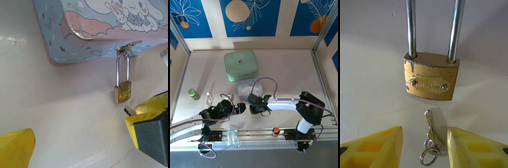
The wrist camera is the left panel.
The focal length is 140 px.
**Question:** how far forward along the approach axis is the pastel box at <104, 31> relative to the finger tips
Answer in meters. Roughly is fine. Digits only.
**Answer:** 0.06

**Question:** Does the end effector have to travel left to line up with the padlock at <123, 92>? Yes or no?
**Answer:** no

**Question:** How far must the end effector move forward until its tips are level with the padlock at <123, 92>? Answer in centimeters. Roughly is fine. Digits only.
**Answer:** 10

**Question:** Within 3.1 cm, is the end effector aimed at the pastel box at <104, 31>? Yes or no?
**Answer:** no

